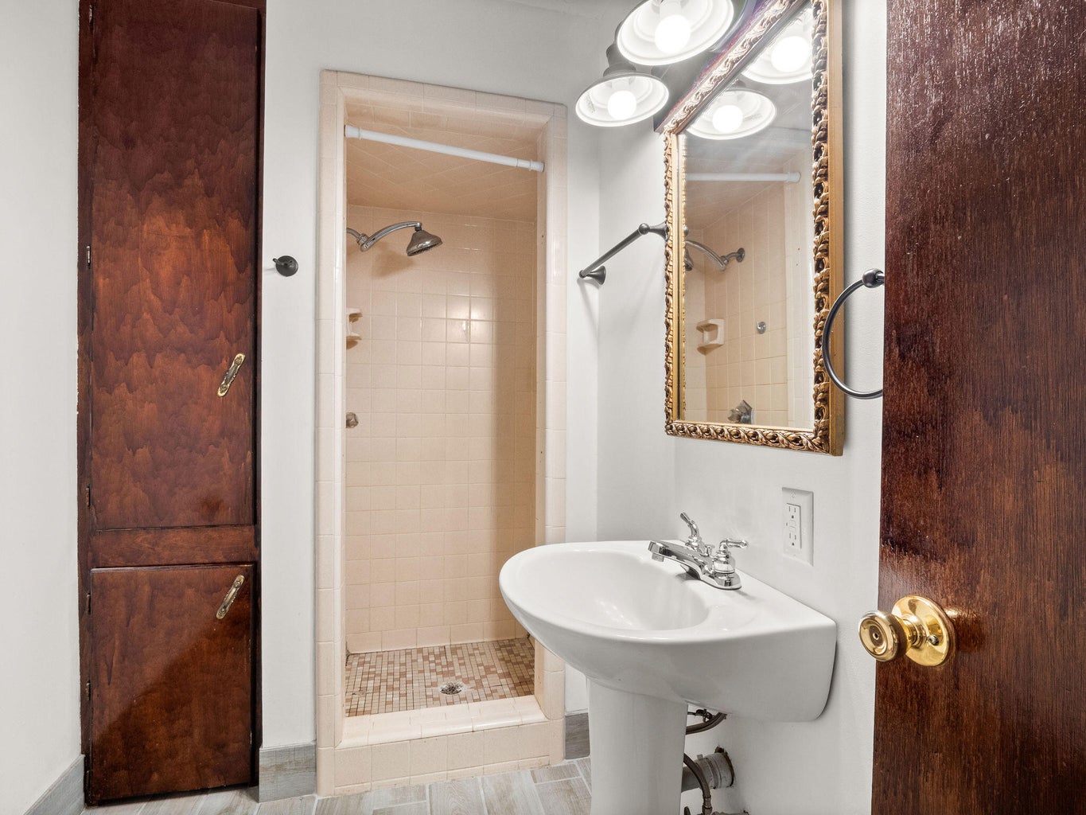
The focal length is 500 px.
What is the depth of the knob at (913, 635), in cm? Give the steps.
Edges: (859, 632), (954, 632)
Actual size ~ 9.8 cm
Size in pixels = 954 - 859 = 95 px
Distance = focal length * actual size / size in pixels = 500 * 9.8 / 95 = 51.6 cm
